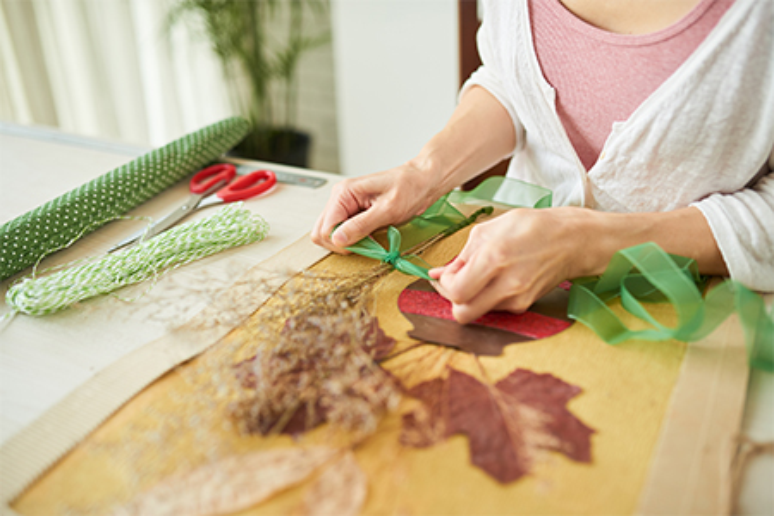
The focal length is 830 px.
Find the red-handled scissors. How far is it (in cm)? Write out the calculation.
Pixel: (208, 196)
Endpoints: (109, 251), (270, 171)
Size in the image = √((270 − 109)² + (251 − 171)²) = 180 px
Real size ≈ 17.9 cm
Depth = focal length × real size ÷ size in the image = 830 × 17.9 ÷ 180 = 82.5 cm
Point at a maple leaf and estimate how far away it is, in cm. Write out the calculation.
Pixel: (499, 420)
Endpoints: (405, 415), (592, 430)
Size in the image = √((592 − 405)² + (430 − 415)²) = 188 px
Real size ≈ 11.7 cm
Depth = focal length × real size ÷ size in the image = 830 × 11.7 ÷ 188 = 51.7 cm
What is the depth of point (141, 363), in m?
0.57
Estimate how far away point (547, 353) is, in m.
0.57
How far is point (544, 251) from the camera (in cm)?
59.6
